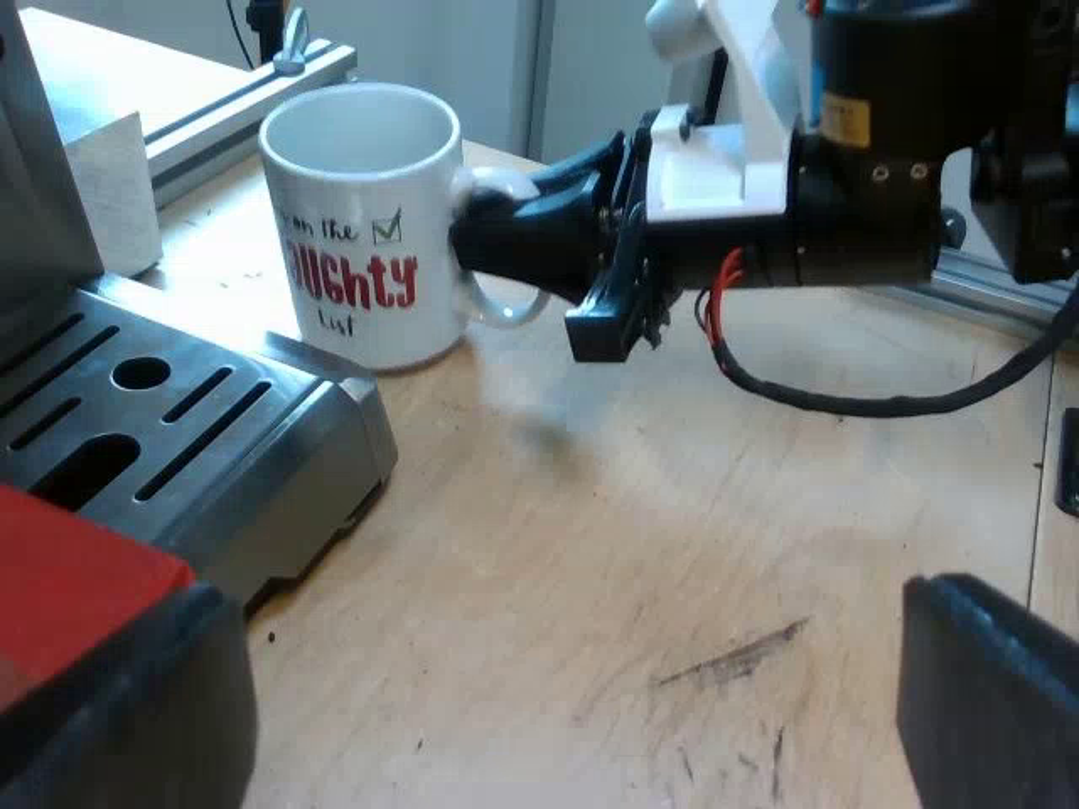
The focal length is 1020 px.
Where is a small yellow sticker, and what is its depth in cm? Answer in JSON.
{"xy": [847, 118], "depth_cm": 32.9}
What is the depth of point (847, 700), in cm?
35.1
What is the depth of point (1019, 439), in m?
0.48
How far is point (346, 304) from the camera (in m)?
0.42
